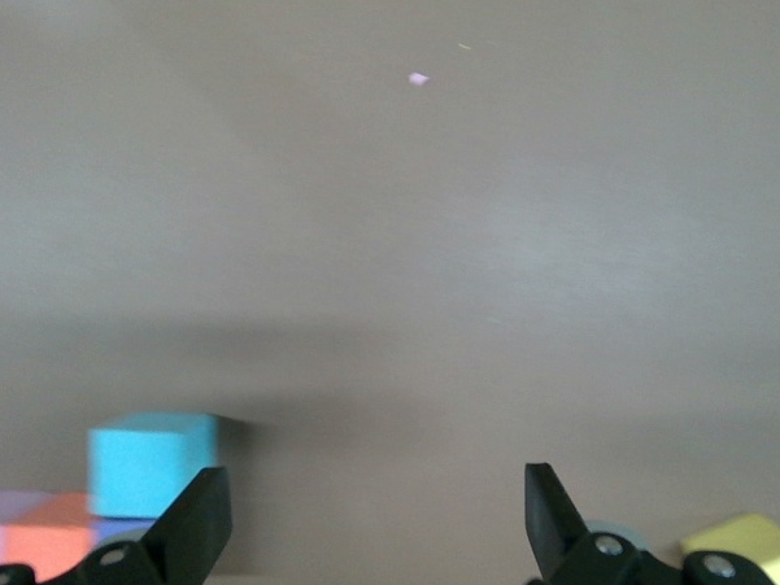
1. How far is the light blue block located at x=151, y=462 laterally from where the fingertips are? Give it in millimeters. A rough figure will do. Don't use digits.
Left one hundred sixty-four millimetres.
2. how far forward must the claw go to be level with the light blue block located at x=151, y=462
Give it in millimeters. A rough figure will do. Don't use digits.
One hundred sixty-six millimetres.
